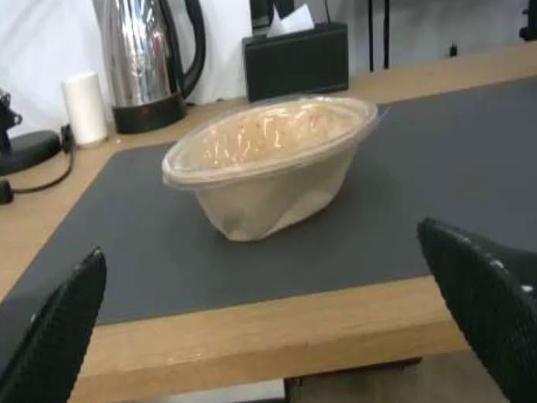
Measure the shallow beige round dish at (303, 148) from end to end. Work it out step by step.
Physical size ~ 16.7 cm
Opposite edges: (196, 198), (376, 116)
Size in the image = sqrt((376 - 196)**2 + (198 - 116)**2) = 198 px
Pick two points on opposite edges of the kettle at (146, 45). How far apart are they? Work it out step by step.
Physical size ~ 19.7 cm
Opposite edges: (103, 50), (205, 40)
Size in the image = sqrt((205 - 103)**2 + (50 - 40)**2) = 102 px
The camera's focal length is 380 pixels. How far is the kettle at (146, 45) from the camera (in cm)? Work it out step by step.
Distance = focal length * physical size / size in the image = 380 * 19.7 / 102 = 73.4 cm
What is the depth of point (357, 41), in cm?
270.9
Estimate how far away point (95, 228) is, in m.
0.431
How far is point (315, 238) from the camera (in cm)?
32.8
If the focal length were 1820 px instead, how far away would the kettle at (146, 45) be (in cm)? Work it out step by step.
Distance = focal length * physical size / size in the image = 1820 * 19.7 / 102 = 351.5 cm
